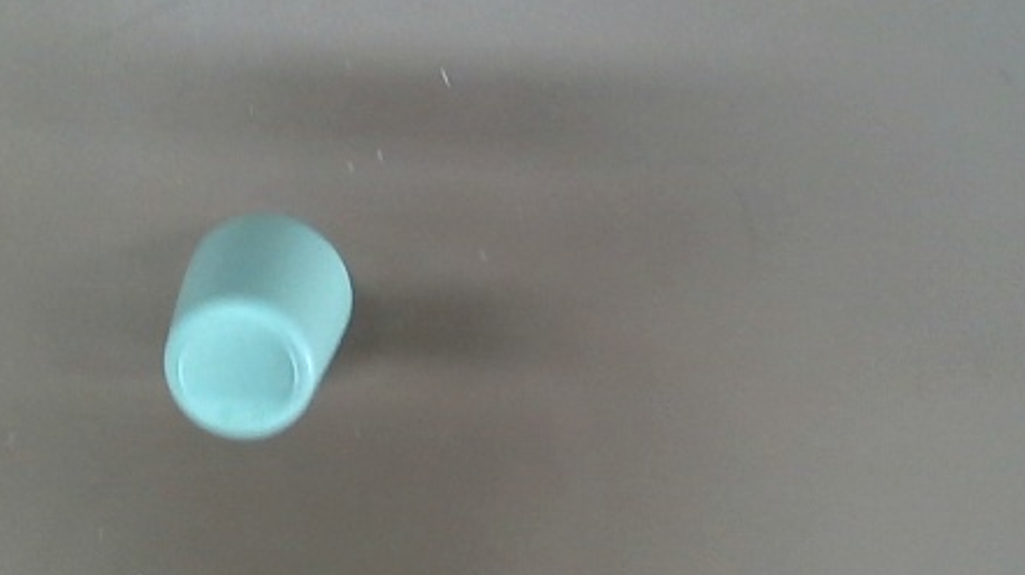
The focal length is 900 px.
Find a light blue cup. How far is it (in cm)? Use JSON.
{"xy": [260, 323], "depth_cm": 32.0}
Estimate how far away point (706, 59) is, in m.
0.371
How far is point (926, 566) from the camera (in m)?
0.461
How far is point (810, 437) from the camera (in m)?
0.434
